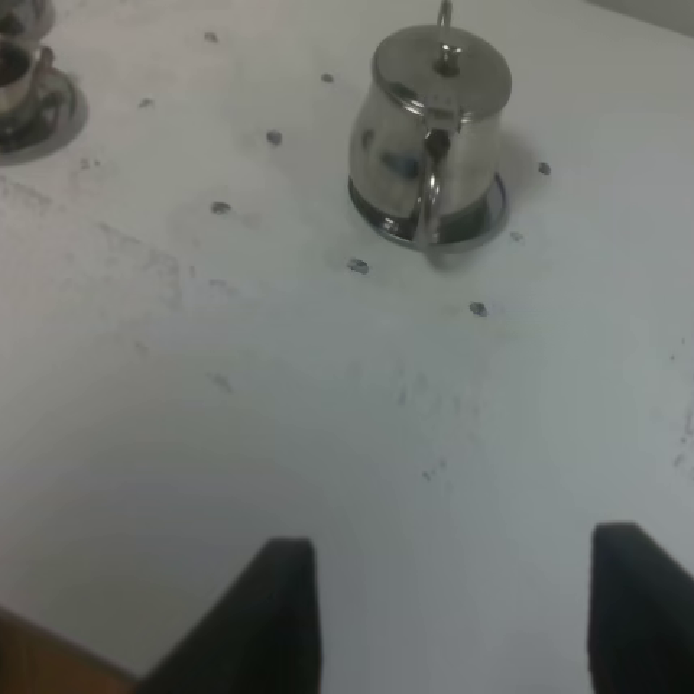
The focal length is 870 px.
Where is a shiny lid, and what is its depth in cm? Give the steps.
Position in the image: (428, 64)
Endpoints: (373, 59), (510, 81)
Span in the image = sqrt((510 - 373)^2 + (81 - 59)^2) = 139 px
True span ≈ 7.1 cm
Depth = focal length * true span / span in the image = 870 * 7.1 / 139 = 44.4 cm
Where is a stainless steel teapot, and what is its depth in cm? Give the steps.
Position in the image: (424, 148)
Endpoints: (400, 239), (458, 29)
Span in the image = sqrt((458 - 400)^2 + (239 - 29)^2) = 218 px
True span ≈ 11.6 cm
Depth = focal length * true span / span in the image = 870 * 11.6 / 218 = 46.3 cm
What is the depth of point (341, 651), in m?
0.349
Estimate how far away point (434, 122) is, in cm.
43.7
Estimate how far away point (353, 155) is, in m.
0.494
